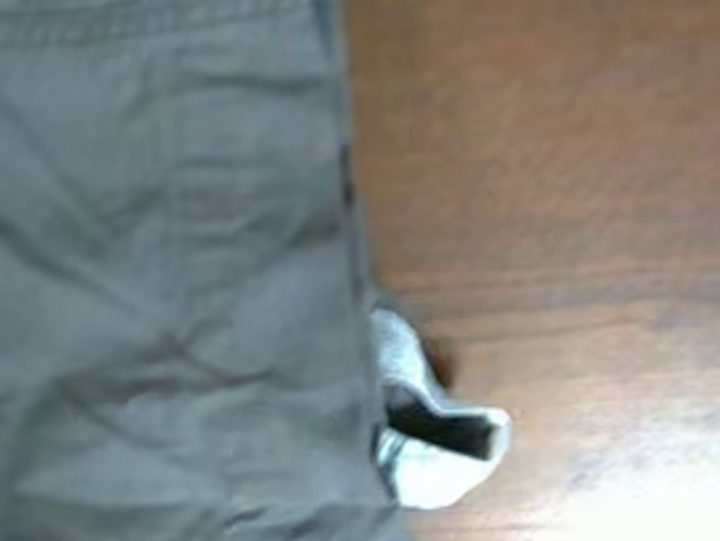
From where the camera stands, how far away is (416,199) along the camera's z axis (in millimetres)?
317

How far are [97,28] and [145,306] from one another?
10.1 cm

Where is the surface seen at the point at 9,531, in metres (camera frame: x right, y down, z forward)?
(-0.137, 0.102, 0.320)

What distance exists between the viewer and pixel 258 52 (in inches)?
11.97

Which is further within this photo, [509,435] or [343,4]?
[509,435]

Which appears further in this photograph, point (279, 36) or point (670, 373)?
point (670, 373)

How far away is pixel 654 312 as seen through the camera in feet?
1.081

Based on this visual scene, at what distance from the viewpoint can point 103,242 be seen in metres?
0.309

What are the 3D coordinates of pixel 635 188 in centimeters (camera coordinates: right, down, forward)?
(9.4, -2.8, 32.3)

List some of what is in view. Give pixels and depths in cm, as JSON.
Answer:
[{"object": "small white tag", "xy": [442, 432], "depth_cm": 32.1}]

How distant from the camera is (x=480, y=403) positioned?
32.8cm

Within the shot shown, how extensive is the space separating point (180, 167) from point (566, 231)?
0.138 m

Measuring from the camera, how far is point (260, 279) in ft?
1.019

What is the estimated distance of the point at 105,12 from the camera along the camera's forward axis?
0.982 feet

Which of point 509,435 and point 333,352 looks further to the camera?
point 509,435

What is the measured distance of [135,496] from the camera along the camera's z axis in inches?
12.61

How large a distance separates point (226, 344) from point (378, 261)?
0.205 feet

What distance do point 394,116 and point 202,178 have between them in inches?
2.80
